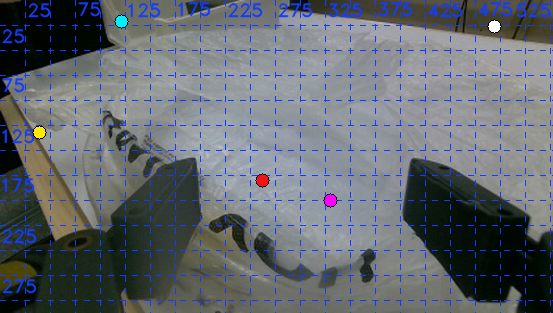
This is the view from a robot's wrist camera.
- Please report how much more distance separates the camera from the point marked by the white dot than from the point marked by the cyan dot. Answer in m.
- About 0.688m
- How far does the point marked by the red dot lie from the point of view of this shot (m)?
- About 0.213m
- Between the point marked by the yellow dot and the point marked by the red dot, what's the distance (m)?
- About 0.293m
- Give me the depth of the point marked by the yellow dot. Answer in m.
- About 0.328m
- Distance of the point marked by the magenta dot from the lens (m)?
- About 0.198m
